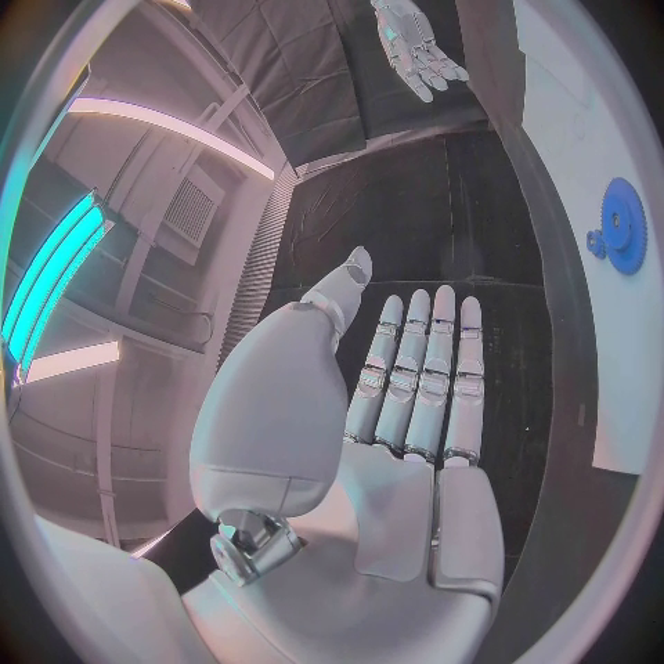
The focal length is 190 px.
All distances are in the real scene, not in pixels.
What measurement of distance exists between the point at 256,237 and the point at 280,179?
55.0 centimetres

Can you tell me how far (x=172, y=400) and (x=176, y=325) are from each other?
0.559 meters

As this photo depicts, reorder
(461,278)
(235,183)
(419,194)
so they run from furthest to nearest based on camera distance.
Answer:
1. (235,183)
2. (419,194)
3. (461,278)

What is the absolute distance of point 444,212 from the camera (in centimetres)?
63.7

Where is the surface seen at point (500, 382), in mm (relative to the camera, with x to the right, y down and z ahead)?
(489, 117, 429)

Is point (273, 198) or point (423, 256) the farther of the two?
point (273, 198)

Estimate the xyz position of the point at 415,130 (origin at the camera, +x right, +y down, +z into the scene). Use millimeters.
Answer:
(473, -964, 812)

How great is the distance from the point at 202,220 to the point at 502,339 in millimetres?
2299

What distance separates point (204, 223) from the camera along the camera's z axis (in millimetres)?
1489

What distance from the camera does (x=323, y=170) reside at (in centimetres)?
114.7

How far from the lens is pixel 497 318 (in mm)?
468

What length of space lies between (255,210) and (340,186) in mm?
1008

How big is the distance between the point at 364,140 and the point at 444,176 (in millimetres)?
561

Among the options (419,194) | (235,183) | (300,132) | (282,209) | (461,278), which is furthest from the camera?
(235,183)

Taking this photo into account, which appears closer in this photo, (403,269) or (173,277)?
(403,269)

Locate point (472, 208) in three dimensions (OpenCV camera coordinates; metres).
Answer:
(0.546, -0.402, 0.575)

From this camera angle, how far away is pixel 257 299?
115.0cm

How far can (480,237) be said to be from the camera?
543 millimetres

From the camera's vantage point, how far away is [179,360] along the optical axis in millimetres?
1325

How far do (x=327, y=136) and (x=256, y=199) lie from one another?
3.269 ft

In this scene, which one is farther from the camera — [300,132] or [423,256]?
[300,132]

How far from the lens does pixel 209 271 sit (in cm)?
152.1

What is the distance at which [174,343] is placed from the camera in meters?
1.324
